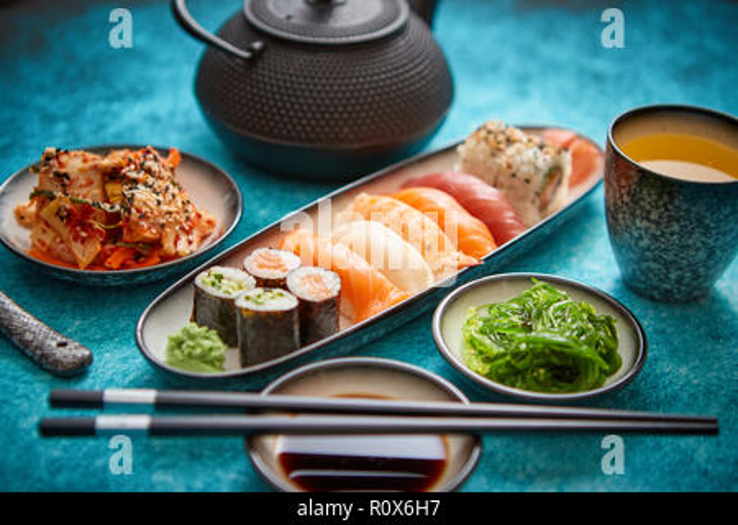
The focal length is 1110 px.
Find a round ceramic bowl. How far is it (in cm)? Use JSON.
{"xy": [364, 388], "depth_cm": 41.1}
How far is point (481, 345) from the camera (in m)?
0.428
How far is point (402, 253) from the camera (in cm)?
46.3
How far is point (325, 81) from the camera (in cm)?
52.9
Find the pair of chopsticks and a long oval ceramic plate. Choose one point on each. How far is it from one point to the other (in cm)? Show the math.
Pair of chopsticks: pixel (345, 414), depth ≈ 38.8 cm
Long oval ceramic plate: pixel (350, 333), depth ≈ 42.2 cm
Difference across the image ≈ 2.6 cm
Depth difference = 42.2 - 38.8 = 3.4 cm
Straight-line distance = sqrt(difference across the image^2 + depth difference^2) = sqrt(2.6^2 + 3.4^2) = 4.3 cm
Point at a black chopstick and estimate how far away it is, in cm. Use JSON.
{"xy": [340, 425], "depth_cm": 36.9}
